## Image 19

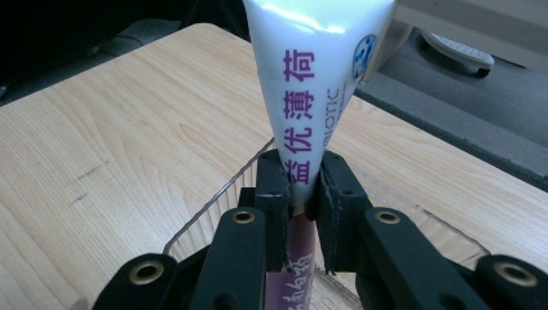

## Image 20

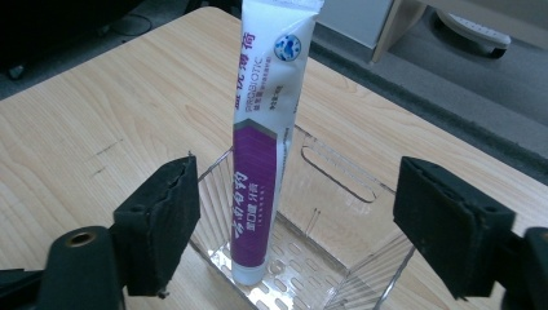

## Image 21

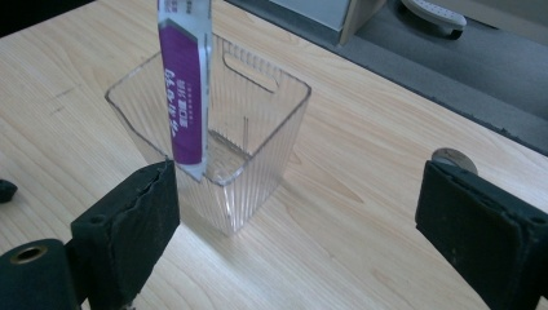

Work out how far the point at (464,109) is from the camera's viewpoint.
47.8 in.

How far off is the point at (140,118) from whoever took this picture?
8.3 in.

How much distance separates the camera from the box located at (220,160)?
11.2 in.

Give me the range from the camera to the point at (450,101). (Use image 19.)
52.1 in.

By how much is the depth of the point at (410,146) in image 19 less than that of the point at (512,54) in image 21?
45.9 in.

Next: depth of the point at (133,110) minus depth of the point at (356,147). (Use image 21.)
-4.1 in.

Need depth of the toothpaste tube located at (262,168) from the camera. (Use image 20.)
6.5 in.

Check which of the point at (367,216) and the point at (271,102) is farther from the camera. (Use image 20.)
The point at (367,216).

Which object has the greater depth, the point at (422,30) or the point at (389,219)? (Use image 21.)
The point at (422,30).

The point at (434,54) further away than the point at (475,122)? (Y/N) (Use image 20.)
Y.

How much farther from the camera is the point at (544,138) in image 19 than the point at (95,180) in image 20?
36.7 in.

